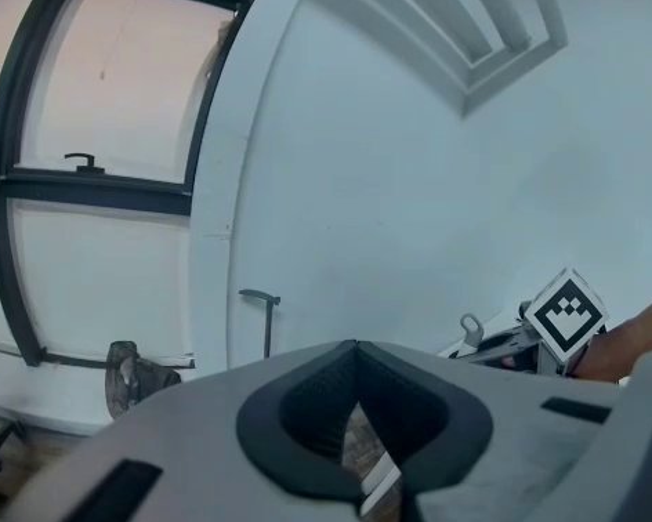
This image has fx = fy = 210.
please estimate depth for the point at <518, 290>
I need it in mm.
It's roughly 626 millimetres from the lens.
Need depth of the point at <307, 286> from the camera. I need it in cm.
Looks like 75.5 centimetres.
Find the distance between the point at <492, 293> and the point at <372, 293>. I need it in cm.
That's roughly 53.4 centimetres.
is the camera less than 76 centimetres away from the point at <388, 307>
No.
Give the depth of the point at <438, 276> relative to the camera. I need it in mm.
Looks like 965 millimetres.
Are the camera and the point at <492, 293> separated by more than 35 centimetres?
Yes.
